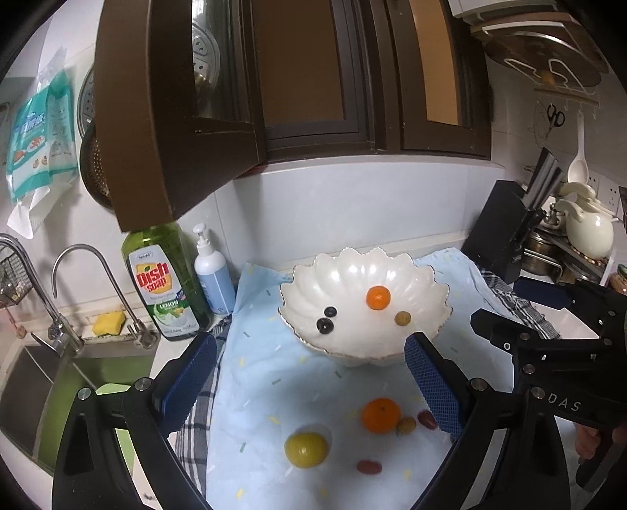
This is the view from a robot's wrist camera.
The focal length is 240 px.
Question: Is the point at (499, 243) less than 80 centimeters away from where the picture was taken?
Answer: Yep.

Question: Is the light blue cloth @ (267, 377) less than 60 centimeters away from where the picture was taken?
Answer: Yep.

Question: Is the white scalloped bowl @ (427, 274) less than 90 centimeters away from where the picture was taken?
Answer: Yep.

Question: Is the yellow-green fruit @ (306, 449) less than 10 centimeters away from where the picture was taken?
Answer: Nope.

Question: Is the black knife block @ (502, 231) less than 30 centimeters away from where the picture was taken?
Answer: Nope.

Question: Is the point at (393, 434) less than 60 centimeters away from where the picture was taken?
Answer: Yep.

